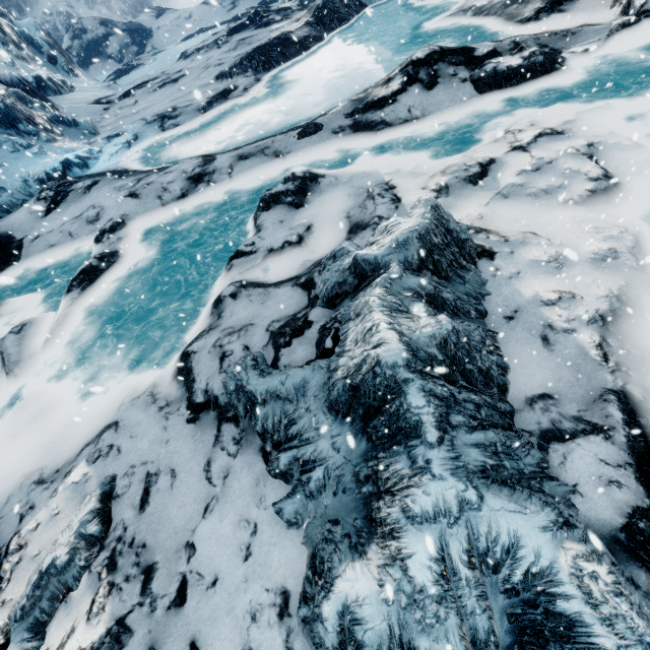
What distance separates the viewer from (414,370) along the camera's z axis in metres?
2.63

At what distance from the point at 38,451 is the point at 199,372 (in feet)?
9.16

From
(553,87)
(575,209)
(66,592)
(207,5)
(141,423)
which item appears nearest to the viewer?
(66,592)

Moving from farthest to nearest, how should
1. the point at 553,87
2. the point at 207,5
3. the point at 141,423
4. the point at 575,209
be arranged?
1. the point at 207,5
2. the point at 553,87
3. the point at 575,209
4. the point at 141,423

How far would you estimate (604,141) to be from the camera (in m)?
5.47

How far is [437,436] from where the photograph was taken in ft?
7.86

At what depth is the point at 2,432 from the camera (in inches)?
208

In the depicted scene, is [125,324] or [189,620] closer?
[189,620]

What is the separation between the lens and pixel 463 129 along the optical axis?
24.9 feet

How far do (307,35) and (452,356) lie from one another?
71.8 feet

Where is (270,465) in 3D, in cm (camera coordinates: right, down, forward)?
(-56, 144, 333)

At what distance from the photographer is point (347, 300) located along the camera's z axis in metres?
3.93

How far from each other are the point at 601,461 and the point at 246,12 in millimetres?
50265

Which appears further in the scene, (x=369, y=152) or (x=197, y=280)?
(x=369, y=152)

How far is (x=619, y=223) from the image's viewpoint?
4414mm

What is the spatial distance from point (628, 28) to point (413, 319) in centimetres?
1092

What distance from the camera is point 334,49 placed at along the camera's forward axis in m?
16.9

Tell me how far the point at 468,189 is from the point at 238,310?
4.37 metres

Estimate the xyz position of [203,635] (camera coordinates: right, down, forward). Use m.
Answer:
(-1.02, 2.61, 2.74)

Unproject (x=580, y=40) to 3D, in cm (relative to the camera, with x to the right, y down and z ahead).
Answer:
(645, -720, 821)

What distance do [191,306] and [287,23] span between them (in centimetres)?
2575

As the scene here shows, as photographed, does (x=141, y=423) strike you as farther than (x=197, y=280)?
No

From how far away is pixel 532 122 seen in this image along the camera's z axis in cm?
647
